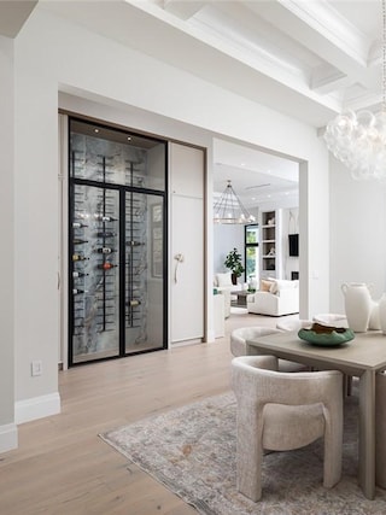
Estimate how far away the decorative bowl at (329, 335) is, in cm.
239.1
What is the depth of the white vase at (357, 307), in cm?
281.1
